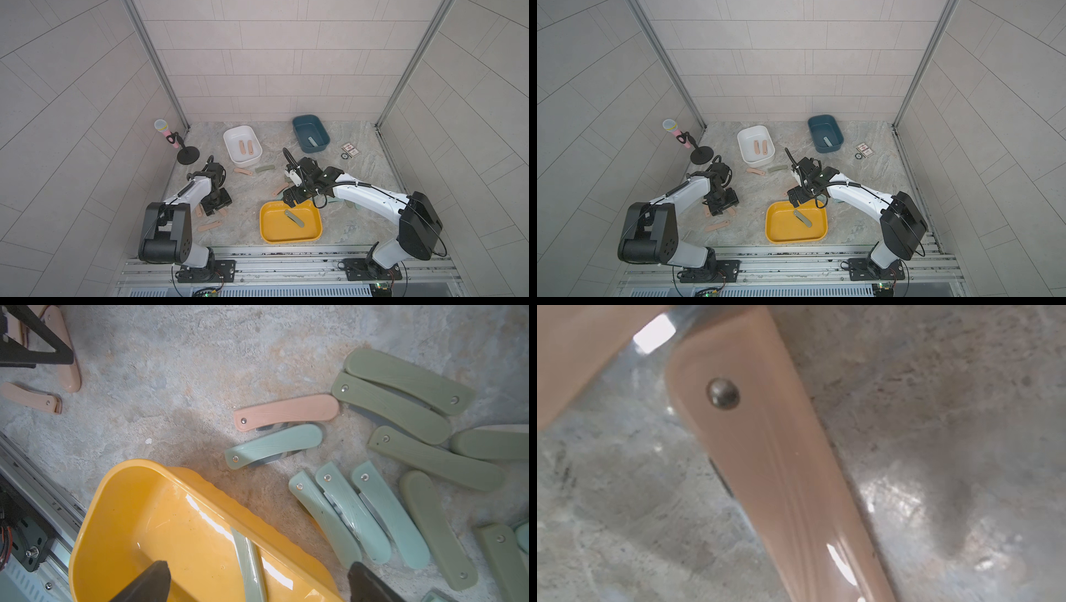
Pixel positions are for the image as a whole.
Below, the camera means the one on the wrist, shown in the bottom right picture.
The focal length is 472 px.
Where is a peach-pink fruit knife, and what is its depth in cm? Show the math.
Position in the image: (797, 512)
Edges: (761, 539), (856, 494)
Apparent size = sqrt((856 - 761)**2 + (539 - 494)**2) = 105 px
Actual size ~ 2.1 cm
Distance from the camera = focal length * actual size / apparent size = 472 * 2.1 / 105 = 9.4 cm
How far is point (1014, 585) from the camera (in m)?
0.108
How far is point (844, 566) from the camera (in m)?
0.098
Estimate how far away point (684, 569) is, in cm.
10.6
